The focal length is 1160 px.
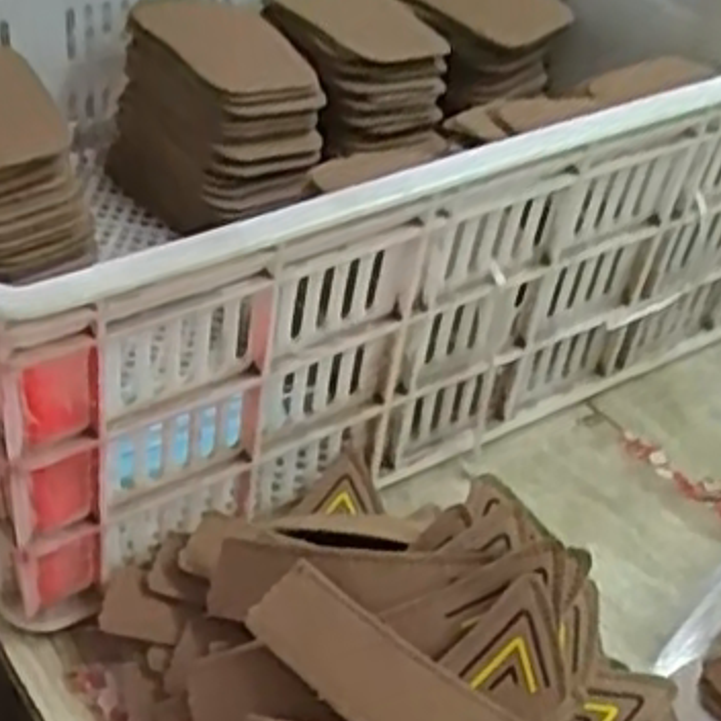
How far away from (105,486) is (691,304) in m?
0.424

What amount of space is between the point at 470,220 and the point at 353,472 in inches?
5.21

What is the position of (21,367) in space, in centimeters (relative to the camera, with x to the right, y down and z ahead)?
(-12.4, 0.3, 41.8)

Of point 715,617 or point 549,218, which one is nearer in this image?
point 715,617

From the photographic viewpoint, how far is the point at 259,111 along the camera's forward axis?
78.1cm

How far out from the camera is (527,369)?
670mm

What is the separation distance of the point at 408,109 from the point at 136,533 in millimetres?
426

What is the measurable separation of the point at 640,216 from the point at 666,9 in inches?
15.62

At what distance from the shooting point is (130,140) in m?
0.868

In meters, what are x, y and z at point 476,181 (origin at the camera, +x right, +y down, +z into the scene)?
(0.049, -0.076, 0.532)

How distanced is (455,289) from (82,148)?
1.403 feet

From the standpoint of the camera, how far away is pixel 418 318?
56.5cm

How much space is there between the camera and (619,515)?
64.3 centimetres

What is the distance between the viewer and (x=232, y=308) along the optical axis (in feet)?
1.558

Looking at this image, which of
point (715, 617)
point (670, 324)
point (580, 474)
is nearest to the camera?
point (715, 617)

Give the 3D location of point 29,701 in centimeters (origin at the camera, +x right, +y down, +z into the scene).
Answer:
(-14.7, 15.1, 49.2)

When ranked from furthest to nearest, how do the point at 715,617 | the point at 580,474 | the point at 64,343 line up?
the point at 580,474, the point at 715,617, the point at 64,343

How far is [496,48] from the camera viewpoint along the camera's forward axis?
90.8cm

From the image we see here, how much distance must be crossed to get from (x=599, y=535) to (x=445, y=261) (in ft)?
0.588

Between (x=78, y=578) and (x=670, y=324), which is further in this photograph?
(x=670, y=324)

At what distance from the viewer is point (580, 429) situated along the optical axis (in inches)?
27.47

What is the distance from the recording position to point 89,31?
0.891 meters

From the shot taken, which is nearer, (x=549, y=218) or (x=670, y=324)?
(x=549, y=218)
